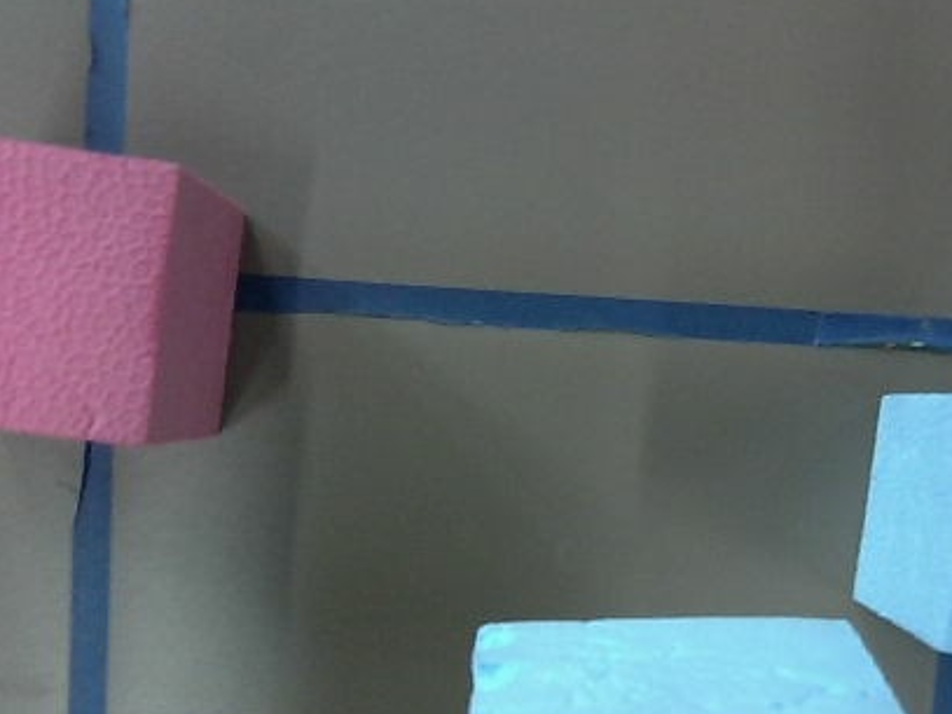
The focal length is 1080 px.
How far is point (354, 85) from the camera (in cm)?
28.9
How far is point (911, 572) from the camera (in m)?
0.28
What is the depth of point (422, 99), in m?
0.29
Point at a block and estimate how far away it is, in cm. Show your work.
Pixel: (52, 284)
Opposite edges: (33, 431), (69, 147)
Apparent size = sqrt((69 - 33)**2 + (431 - 147)**2) = 286 px
True size ~ 6.0 cm
Depth = focal length * true size / apparent size = 1080 * 6.0 / 286 = 22.7 cm
